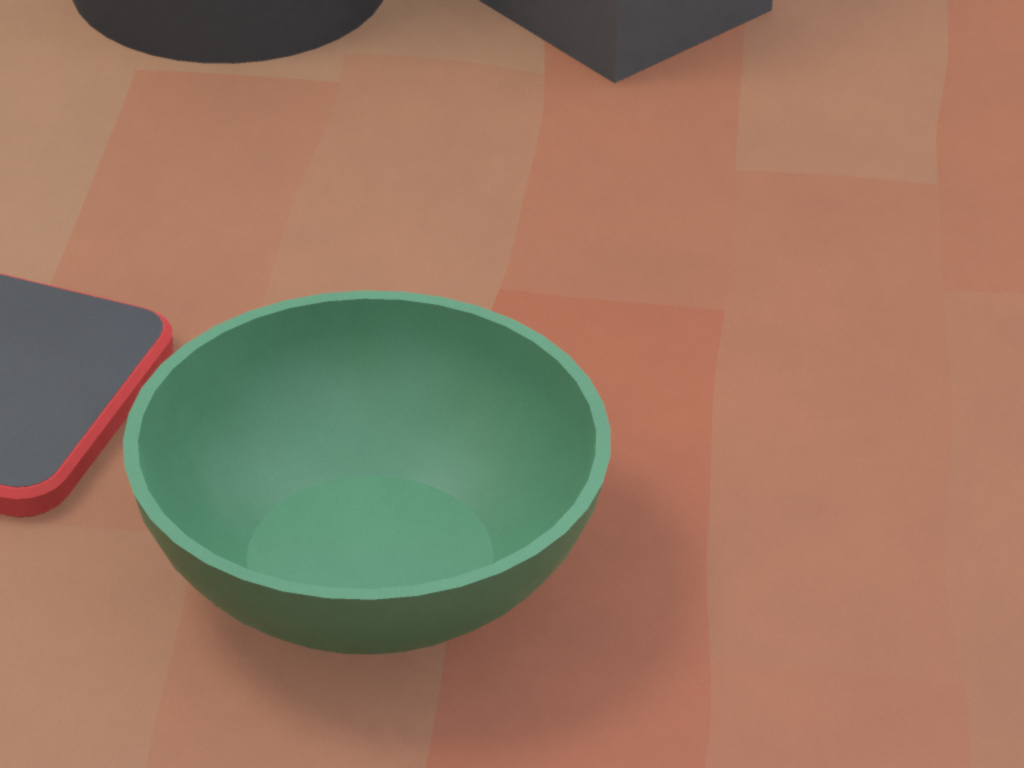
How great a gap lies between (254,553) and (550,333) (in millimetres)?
104

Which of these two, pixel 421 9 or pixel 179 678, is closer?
pixel 179 678

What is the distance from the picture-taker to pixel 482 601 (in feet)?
1.810

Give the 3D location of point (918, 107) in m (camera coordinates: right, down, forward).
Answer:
(0.106, -0.072, 0.747)

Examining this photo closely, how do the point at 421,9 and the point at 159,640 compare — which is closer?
the point at 159,640

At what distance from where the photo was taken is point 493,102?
0.746 meters

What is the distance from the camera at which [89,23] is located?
77.2 cm

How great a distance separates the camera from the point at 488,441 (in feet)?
2.019

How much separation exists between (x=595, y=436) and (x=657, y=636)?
0.143ft

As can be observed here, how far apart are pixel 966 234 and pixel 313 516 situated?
191 mm

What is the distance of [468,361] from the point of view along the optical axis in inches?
24.29

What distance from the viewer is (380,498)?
614mm

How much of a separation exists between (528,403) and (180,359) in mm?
74

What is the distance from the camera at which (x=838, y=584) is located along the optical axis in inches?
23.67

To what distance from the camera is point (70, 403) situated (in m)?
0.631

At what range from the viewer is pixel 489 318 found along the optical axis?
611 millimetres

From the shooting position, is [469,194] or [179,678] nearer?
[179,678]

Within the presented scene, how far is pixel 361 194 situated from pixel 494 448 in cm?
12.0

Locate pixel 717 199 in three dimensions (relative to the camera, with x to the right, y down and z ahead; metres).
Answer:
(0.051, -0.046, 0.713)

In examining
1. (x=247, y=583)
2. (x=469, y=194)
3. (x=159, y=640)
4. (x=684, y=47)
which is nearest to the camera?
(x=247, y=583)

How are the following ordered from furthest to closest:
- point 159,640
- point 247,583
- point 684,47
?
point 684,47
point 159,640
point 247,583

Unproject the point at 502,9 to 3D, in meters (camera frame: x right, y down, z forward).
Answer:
(-0.003, -0.102, 0.778)

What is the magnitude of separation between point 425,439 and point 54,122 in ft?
0.559
